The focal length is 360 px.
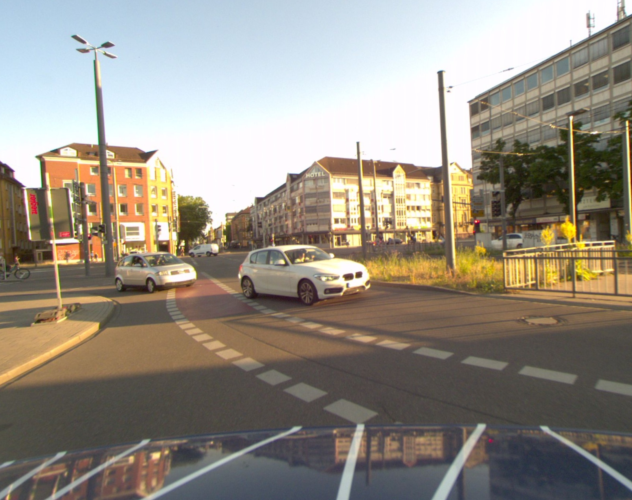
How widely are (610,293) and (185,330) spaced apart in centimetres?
907

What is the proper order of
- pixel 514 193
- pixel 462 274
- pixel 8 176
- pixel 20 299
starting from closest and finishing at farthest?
pixel 462 274 < pixel 20 299 < pixel 514 193 < pixel 8 176

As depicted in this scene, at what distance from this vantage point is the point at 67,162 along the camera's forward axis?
205ft

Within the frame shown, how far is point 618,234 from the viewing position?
1151 inches

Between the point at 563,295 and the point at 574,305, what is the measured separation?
0.35 metres

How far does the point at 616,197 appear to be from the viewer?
24387mm

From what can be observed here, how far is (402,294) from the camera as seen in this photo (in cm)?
877

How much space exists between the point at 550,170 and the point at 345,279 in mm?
28441

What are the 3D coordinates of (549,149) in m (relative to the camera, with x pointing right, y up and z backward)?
(20.33, 8.65, -28.40)

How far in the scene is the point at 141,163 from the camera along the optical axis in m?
68.1

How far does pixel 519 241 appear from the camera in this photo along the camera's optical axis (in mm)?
23679

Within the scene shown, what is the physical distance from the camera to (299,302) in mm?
8597

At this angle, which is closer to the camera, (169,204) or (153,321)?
(153,321)

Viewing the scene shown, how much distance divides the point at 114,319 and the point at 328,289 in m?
5.93

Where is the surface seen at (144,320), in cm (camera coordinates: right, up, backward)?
(-412, -174, -950)

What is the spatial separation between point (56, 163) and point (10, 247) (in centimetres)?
1769

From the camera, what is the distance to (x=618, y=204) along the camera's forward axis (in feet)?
95.7

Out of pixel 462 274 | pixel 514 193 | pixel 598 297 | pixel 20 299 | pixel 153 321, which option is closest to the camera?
pixel 598 297

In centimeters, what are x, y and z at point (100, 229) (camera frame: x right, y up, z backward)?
(-1312, 132, -2432)

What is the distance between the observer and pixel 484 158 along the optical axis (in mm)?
44360

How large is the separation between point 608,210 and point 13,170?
93241 millimetres

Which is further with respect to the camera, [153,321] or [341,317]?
[153,321]

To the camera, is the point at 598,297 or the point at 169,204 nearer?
the point at 598,297
